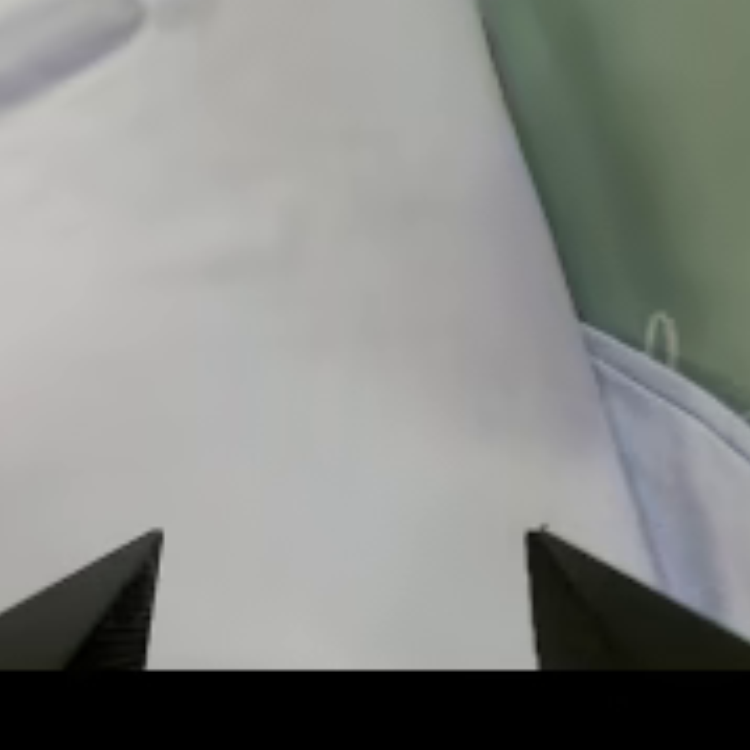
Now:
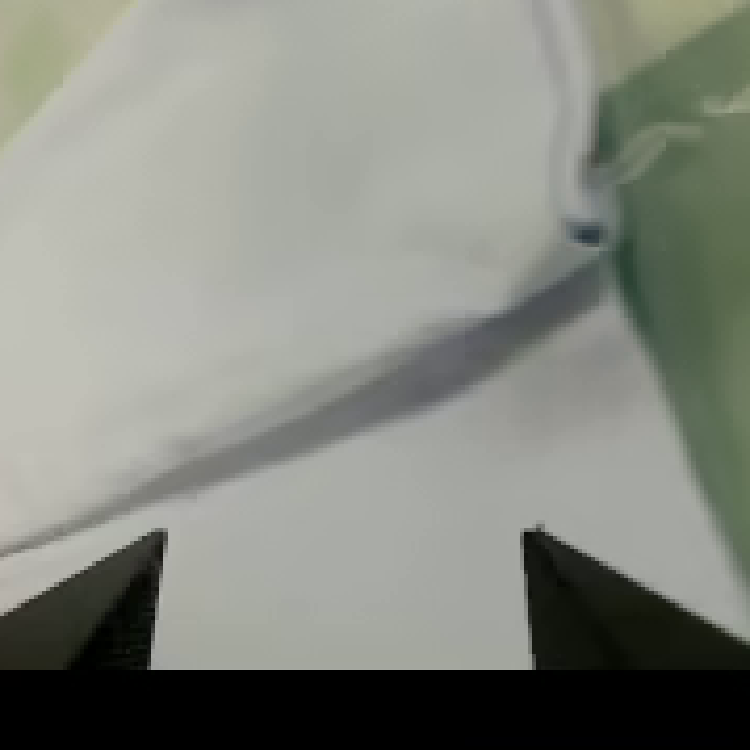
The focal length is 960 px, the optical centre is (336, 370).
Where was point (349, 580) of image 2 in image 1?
[335, 383]
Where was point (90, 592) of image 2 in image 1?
on the gripper
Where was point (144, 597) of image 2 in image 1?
on the gripper
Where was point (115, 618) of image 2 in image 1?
on the gripper
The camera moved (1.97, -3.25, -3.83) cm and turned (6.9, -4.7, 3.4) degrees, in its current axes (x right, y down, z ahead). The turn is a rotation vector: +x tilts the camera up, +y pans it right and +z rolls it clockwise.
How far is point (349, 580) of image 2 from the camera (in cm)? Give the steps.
Match in image 1: (335, 383)
Lens distortion: small
With the camera's turn undone = (335, 383) rotated by (-6.9, 4.7, -3.4) degrees = (419, 497)
Shift in y = 497 - 580 = -83 px
Pixels from centre = 497 - 370 = 127 px
Depth = (focal length × move down - pixels from centre × move ahead) / shift = (960 × (-3.25) - 127 × (-3.83)) / (-83) = (-3120 - (-486.41)) / (-83) = -2633.59 / (-83) = 31.7 cm
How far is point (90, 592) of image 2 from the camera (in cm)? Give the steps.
Match in image 1: it moves with the camera, so can't triangulate
Depth by eye ≈ 15.9 cm
